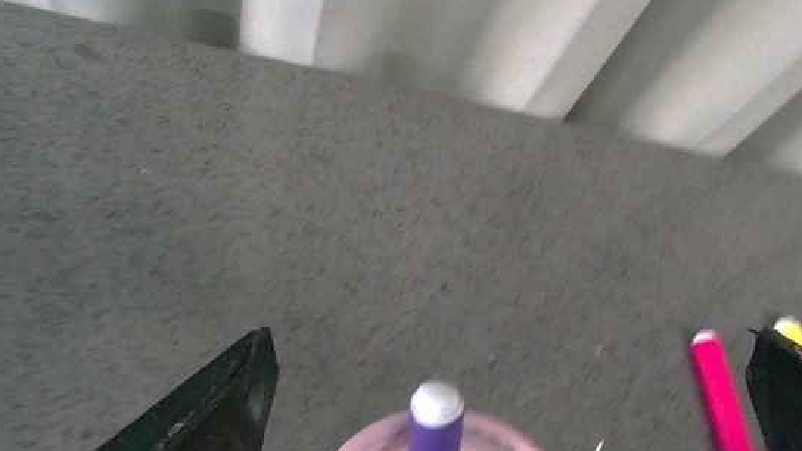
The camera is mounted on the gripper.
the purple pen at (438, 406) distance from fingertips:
6 centimetres.
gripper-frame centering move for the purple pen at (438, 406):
1 centimetre left, 5 centimetres down.
